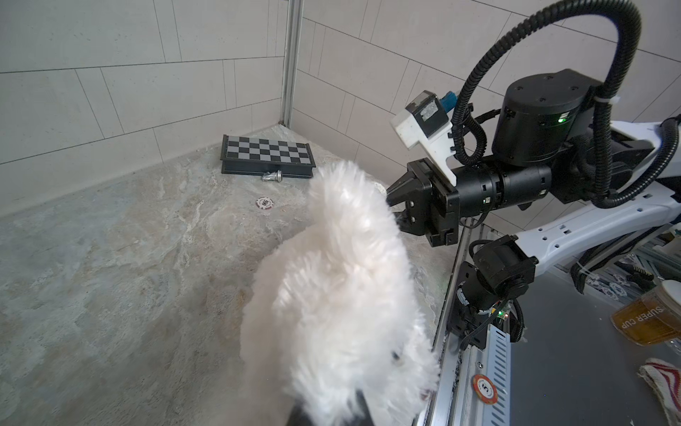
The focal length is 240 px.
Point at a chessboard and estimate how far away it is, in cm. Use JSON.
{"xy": [249, 156], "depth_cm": 63.4}
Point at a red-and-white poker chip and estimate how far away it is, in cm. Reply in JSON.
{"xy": [483, 386], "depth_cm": 38.9}
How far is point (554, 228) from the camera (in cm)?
37.8
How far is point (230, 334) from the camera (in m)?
0.366
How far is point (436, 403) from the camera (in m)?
0.364
